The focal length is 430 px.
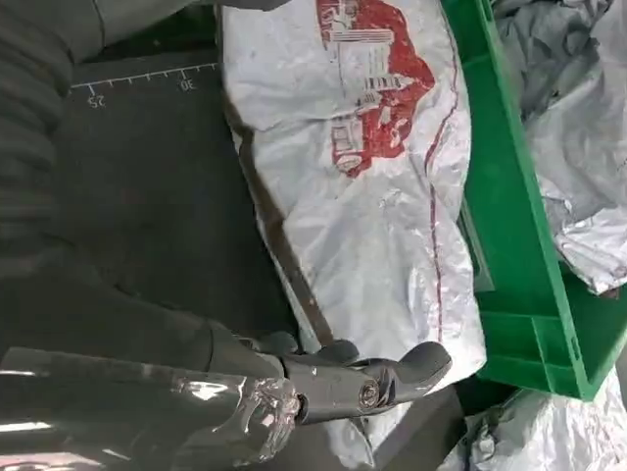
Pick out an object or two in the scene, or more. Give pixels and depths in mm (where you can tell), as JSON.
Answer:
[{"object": "crate", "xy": [513, 276], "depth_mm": 366}, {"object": "parcel", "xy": [366, 187]}]

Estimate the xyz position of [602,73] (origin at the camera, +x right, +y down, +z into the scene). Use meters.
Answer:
(0.251, -0.141, 0.348)

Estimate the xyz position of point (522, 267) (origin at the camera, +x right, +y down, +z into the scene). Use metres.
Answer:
(0.183, 0.028, 0.357)

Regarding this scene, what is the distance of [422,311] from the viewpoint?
0.848 feet

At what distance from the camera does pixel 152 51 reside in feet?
0.788

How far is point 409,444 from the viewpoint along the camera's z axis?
0.334m

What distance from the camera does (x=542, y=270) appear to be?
34.3cm

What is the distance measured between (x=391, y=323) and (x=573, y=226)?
207mm

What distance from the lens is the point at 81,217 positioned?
216 mm

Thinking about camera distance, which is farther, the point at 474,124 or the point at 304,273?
the point at 474,124

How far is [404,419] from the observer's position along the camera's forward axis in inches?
12.91

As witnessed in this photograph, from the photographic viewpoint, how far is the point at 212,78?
258 millimetres

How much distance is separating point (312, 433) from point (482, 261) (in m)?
0.224

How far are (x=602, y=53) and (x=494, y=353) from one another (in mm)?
292

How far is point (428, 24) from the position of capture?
10.92 inches

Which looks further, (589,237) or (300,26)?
(589,237)

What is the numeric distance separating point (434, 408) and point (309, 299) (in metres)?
0.186
